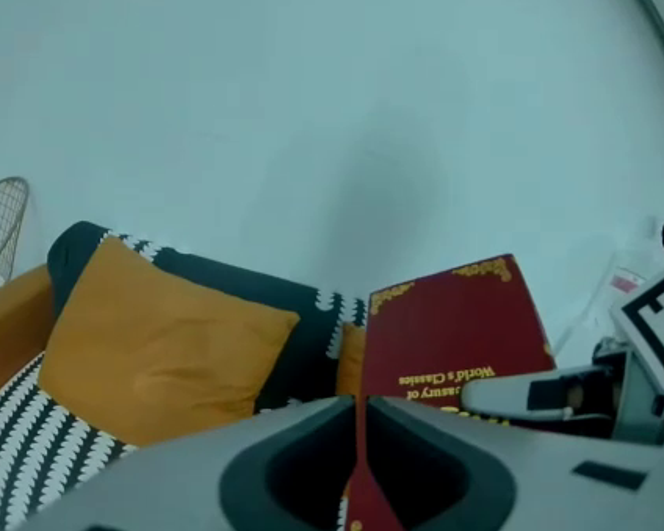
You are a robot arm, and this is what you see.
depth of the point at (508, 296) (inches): 7.0
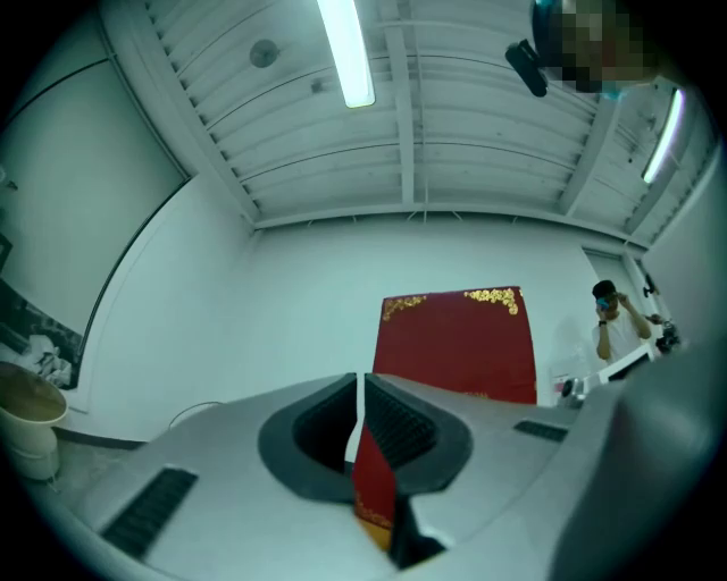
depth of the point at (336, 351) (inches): 44.0
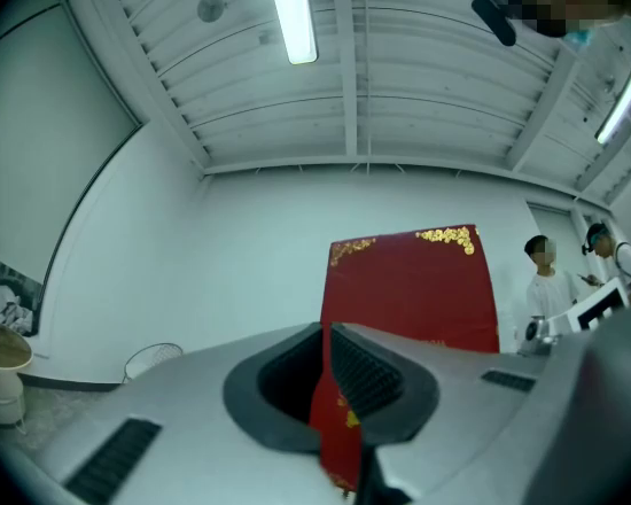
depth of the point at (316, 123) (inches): 54.7
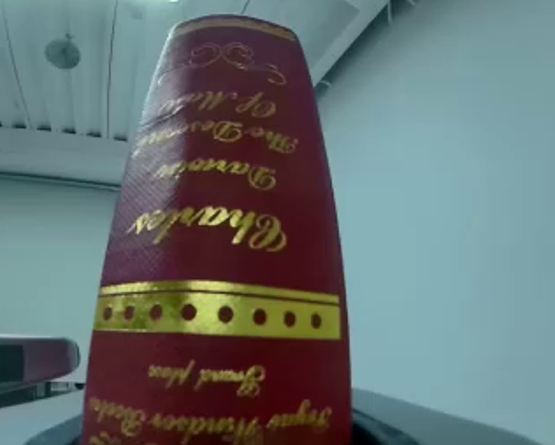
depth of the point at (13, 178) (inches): 66.3
